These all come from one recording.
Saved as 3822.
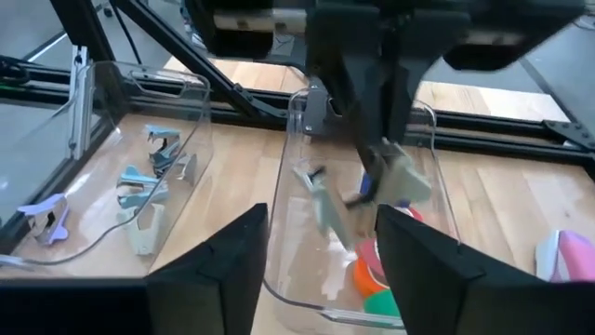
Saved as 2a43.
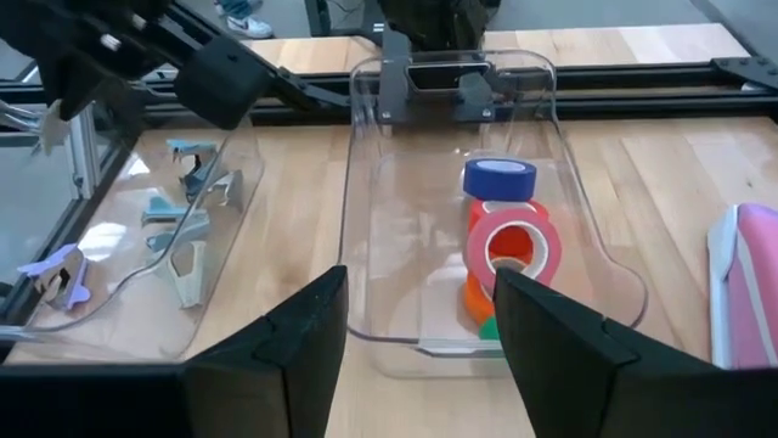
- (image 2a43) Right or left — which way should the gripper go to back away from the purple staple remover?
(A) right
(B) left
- (A) right
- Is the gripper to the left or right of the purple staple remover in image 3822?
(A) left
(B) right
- (B) right
